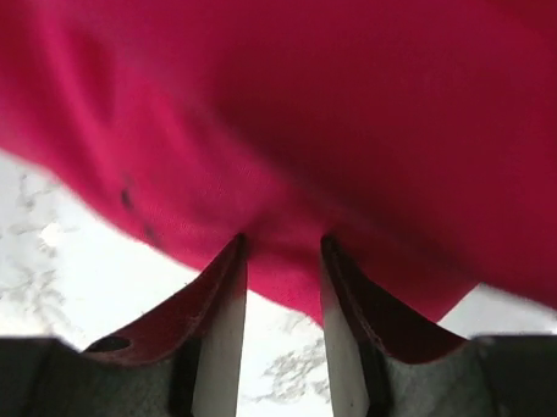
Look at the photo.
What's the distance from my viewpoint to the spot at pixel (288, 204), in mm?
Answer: 138 millimeters.
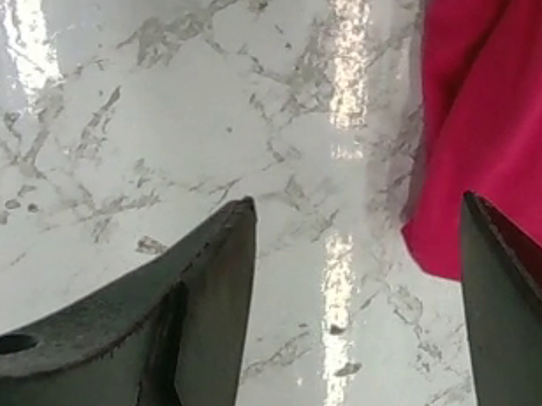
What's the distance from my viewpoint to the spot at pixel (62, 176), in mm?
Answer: 210 millimeters.
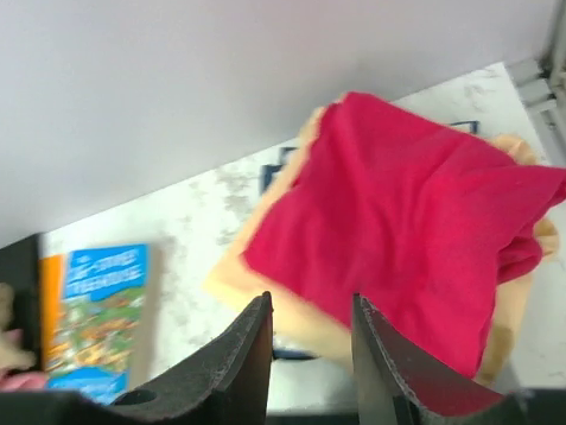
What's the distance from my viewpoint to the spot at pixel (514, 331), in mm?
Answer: 336 millimeters.
